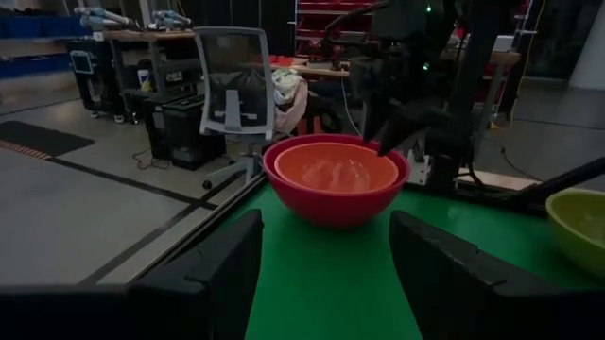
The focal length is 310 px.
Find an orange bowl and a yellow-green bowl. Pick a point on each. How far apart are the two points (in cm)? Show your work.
Orange bowl: at (335, 168), depth ~ 63.6 cm
Yellow-green bowl: at (574, 206), depth ~ 51.7 cm
Offset in the image plane ~ 40.4 cm
Depth offset = 63.6 - 51.7 = 11.9 cm
Distance = sqrt(offset in the image plane**2 + depth offset**2) = sqrt(40.4**2 + 11.9**2) = 42.1 cm
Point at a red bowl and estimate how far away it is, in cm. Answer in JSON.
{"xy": [333, 211], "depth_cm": 46.1}
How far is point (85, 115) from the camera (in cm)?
380.7
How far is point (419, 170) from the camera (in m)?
0.697
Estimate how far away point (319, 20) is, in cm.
357.4
